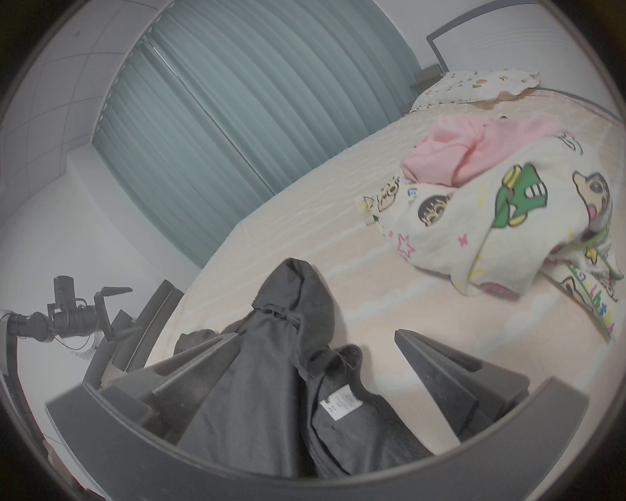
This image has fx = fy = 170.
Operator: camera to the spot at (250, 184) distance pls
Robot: 58.0 inches
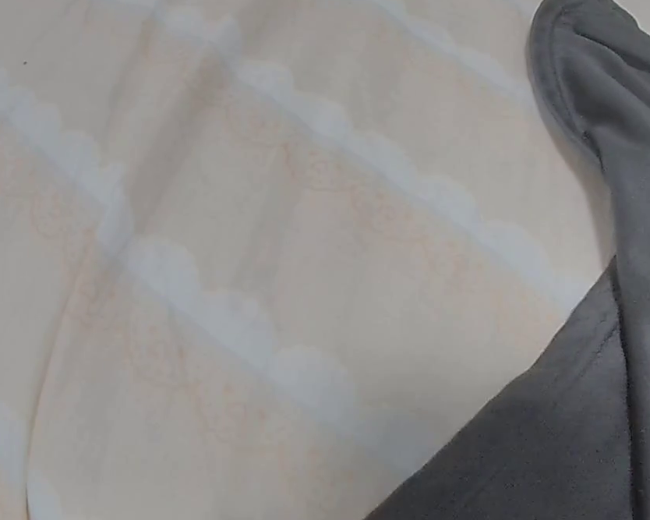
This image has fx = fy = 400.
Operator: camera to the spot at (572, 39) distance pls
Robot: 6.8 inches
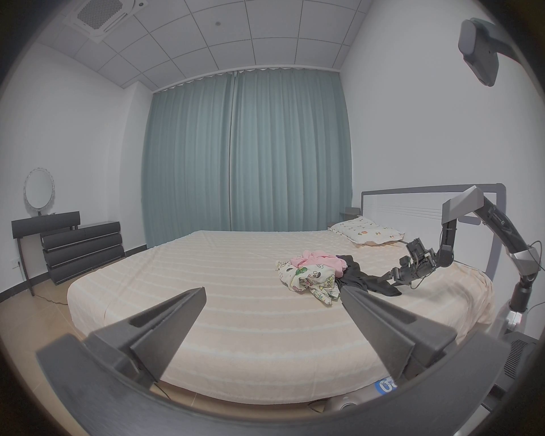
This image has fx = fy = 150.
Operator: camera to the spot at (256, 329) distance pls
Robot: 13.5 inches
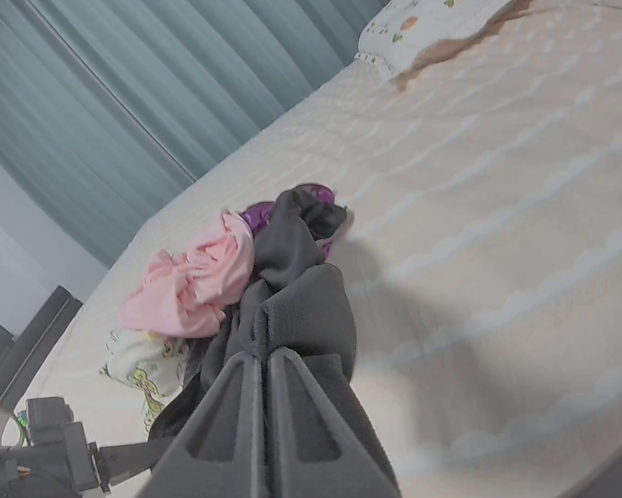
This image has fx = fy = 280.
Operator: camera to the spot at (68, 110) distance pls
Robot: 53.1 inches
